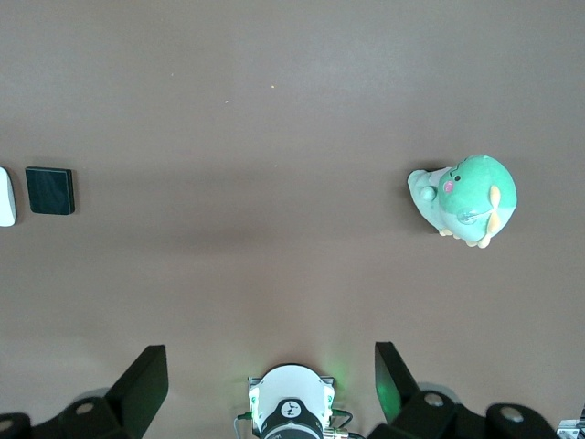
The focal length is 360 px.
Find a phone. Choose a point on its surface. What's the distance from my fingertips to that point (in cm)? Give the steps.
Where the fingertips would meet: at (271, 349), depth ≈ 16.4 cm
Phone: at (49, 190), depth ≈ 62.9 cm
Ahead = object depth - fingertip depth = 62.9 - 16.4 = 46.5 cm
Right of the fingertips ≈ -42.9 cm
Down from the fingertips ≈ -11.4 cm
Straight-line distance = sqrt(ahead^2 + right^2 + down^2) = sqrt(46.5^2 + (-42.9)^2 + (-11.4)^2) = 64.3 cm
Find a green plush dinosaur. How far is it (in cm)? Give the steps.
Location: (467, 198)
Edges: (456, 164), (477, 246)
Size in pixels = sqrt((477 - 456)^2 + (246 - 164)^2) = 85 px
Actual size ≈ 12.3 cm
Distance from the camera = focal length * actual size / size in pixels = 360 * 12.3 / 85 = 52.1 cm
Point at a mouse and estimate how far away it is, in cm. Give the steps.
Location: (5, 196)
Edges: (8, 174), (8, 226)
Size in pixels = 226 - 174 = 52 px
Actual size ≈ 9.8 cm
Distance from the camera = focal length * actual size / size in pixels = 360 * 9.8 / 52 = 67.8 cm
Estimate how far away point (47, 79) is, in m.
0.59
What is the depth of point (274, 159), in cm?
63.5
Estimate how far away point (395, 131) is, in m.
0.62
